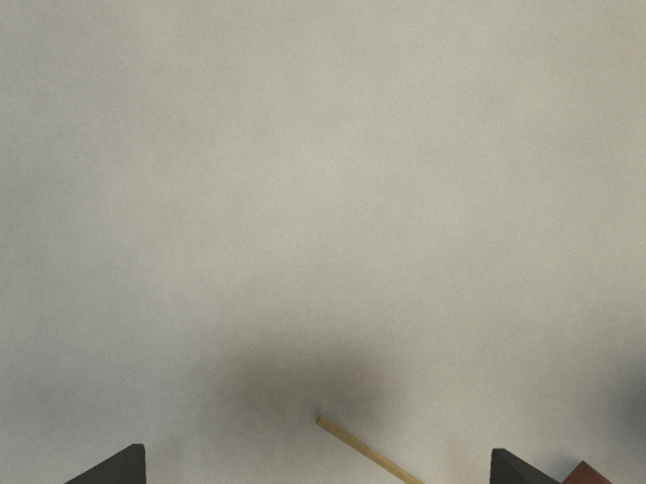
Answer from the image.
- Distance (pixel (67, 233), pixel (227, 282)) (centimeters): 5.0
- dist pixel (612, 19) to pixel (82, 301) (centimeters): 17.4
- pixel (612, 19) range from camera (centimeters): 14.9
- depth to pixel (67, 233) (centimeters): 15.9
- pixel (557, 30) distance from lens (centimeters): 15.0
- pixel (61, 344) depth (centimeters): 16.2
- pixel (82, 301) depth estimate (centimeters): 16.1
